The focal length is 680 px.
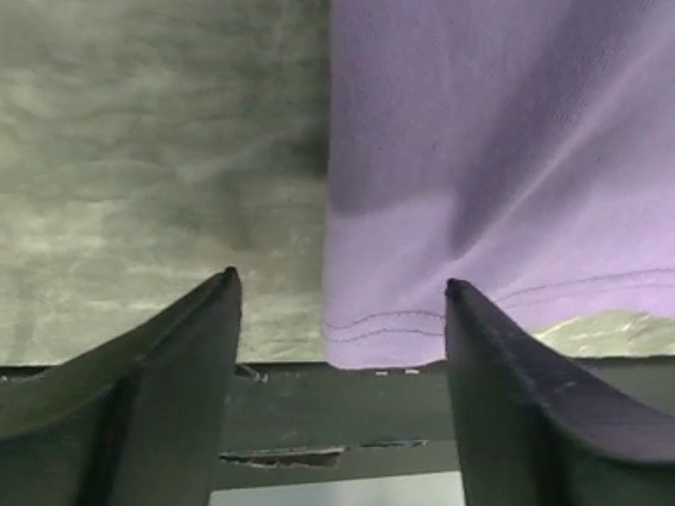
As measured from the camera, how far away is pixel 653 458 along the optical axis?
0.139 feet

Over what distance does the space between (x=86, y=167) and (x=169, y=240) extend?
0.096ft

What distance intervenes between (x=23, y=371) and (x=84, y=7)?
0.135 metres

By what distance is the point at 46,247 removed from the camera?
15.2 cm

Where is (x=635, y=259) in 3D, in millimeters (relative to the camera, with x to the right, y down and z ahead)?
(81, 2, 180)

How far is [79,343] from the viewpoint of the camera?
0.629 feet

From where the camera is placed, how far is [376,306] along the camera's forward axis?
17.8 centimetres

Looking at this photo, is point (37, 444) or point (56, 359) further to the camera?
point (56, 359)

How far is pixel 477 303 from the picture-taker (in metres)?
0.125

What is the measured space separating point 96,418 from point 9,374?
5.69 inches

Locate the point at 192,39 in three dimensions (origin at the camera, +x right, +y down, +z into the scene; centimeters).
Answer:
(-2.3, -3.4, 10.7)

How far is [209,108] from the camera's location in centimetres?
12.1

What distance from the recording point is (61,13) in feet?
0.330

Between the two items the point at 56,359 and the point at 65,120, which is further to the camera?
the point at 56,359

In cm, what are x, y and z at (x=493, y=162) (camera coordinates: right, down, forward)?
(3.2, -1.9, 13.8)

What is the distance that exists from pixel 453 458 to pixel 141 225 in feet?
0.721

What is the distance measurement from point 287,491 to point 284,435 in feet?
0.284

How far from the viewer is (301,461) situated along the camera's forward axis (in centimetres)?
28.6

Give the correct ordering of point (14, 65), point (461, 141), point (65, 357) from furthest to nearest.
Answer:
point (65, 357), point (461, 141), point (14, 65)

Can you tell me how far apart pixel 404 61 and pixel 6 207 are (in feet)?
0.278

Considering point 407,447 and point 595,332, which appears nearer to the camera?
point 595,332

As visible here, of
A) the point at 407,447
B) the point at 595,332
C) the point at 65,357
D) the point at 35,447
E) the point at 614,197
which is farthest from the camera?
the point at 407,447

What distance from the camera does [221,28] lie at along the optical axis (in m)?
0.106
